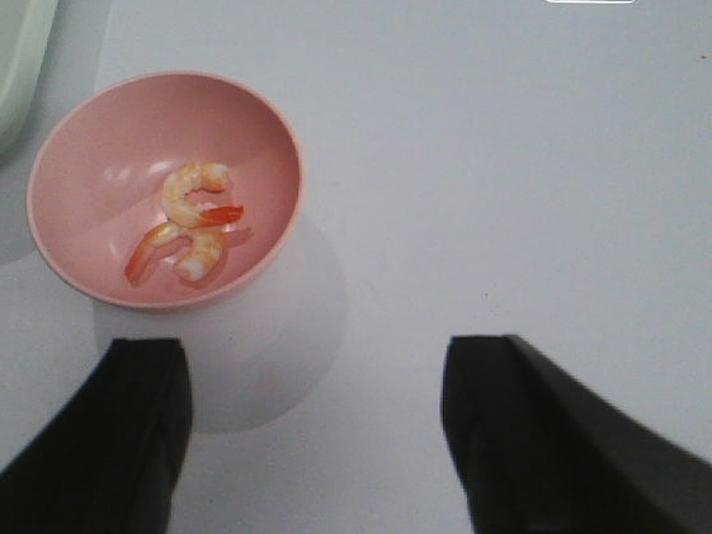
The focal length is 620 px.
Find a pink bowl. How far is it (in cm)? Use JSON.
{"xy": [104, 162], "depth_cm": 34.3}
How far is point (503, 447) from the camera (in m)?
0.085
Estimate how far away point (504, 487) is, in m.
0.083
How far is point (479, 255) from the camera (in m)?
0.355
